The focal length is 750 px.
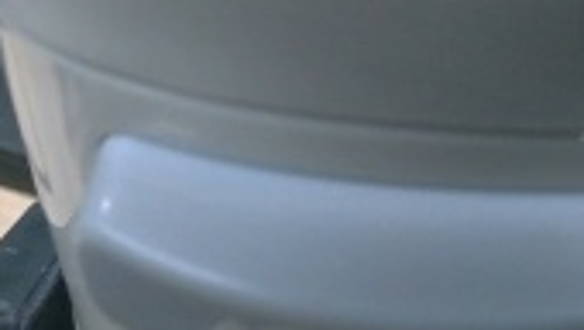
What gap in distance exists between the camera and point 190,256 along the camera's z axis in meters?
0.052

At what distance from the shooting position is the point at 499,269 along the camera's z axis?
51mm

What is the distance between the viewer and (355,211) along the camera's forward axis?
0.051m

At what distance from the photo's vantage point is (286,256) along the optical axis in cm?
5.1

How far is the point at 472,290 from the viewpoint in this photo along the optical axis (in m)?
0.051

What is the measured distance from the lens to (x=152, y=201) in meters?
0.053

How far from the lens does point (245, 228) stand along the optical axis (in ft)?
0.169
